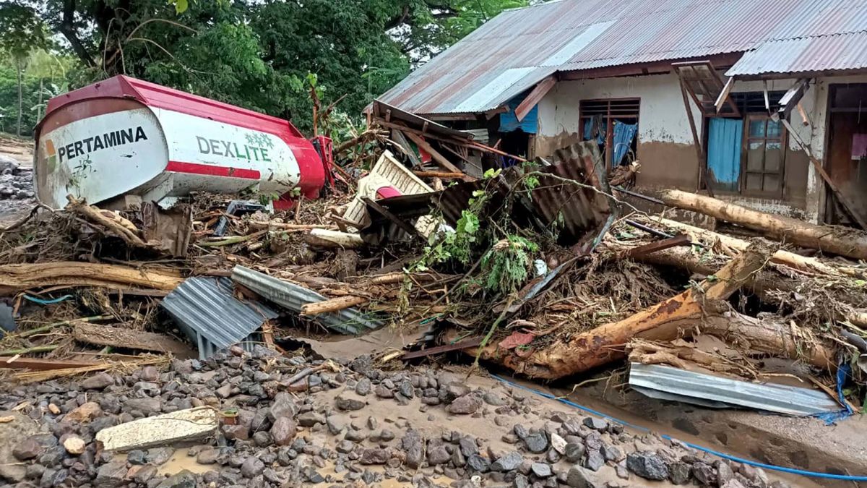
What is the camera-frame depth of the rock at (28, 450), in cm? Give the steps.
Edges: (16, 458), (38, 441)
Real span across the view ≈ 16.4 cm
Span in pixels = sqrt((38 - 16)^2 + (458 - 441)^2) = 28 px
Focal length ≈ 610 px
Distance from the camera = focal length * real span / span in pixels = 610 * 16.4 / 28 = 357.3 cm
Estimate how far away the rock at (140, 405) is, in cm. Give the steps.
Edges: (123, 408), (161, 405)
Real span across the view ≈ 26.4 cm
Span in pixels = sqrt((161 - 123)^2 + (408 - 405)^2) = 38 px
Distance from the camera = focal length * real span / span in pixels = 610 * 26.4 / 38 = 423.8 cm
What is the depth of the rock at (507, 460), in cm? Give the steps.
Edges: (490, 466), (523, 458)
Real span across the view ≈ 19.7 cm
Span in pixels = sqrt((523 - 490)^2 + (466 - 458)^2) = 34 px
Distance from the camera = focal length * real span / span in pixels = 610 * 19.7 / 34 = 353.4 cm
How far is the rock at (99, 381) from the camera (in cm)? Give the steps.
Edges: (84, 389), (111, 375)
Real span across the view ≈ 22.8 cm
Span in pixels = sqrt((111 - 84)^2 + (389 - 375)^2) = 30 px
Distance from the camera = focal length * real span / span in pixels = 610 * 22.8 / 30 = 463.6 cm
